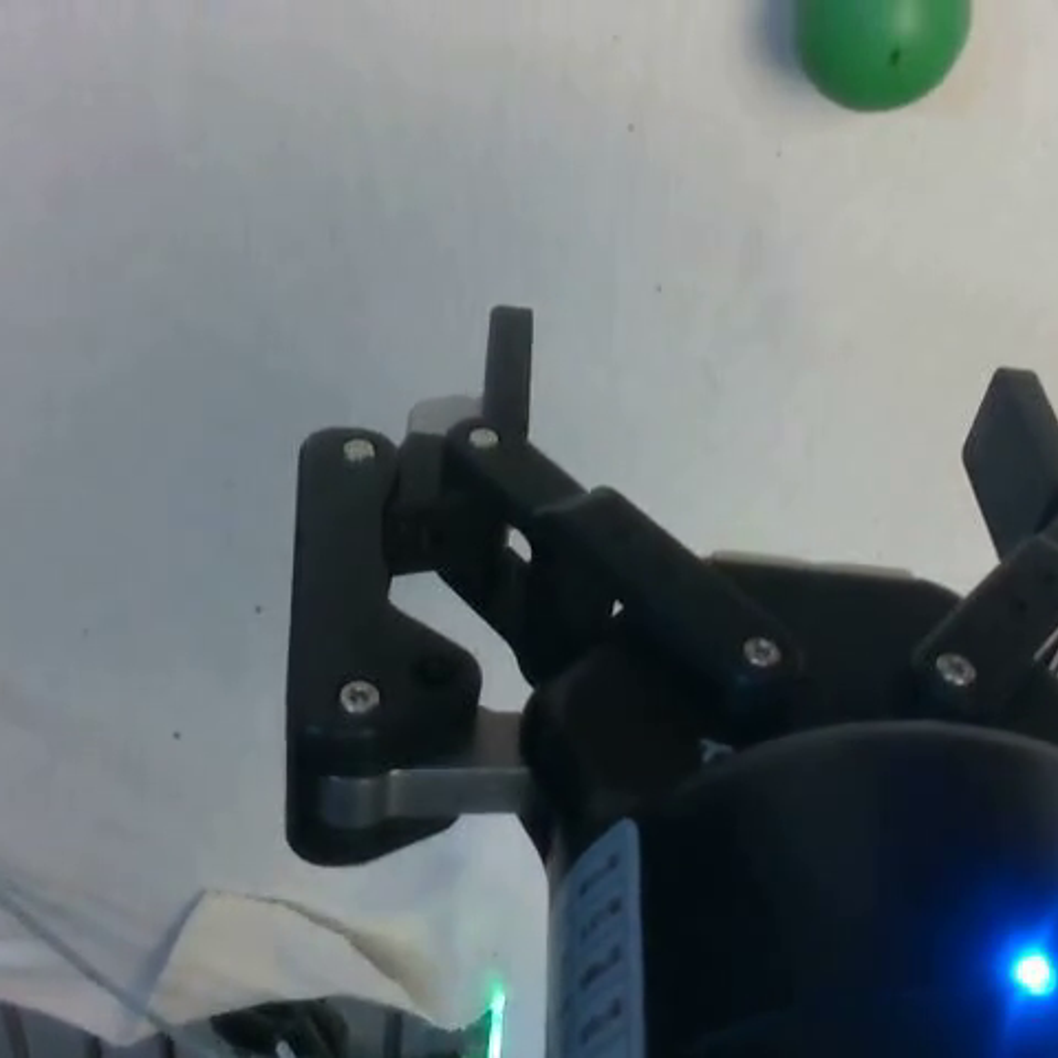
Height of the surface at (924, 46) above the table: 40 mm
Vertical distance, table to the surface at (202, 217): 0 mm
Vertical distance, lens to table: 363 mm
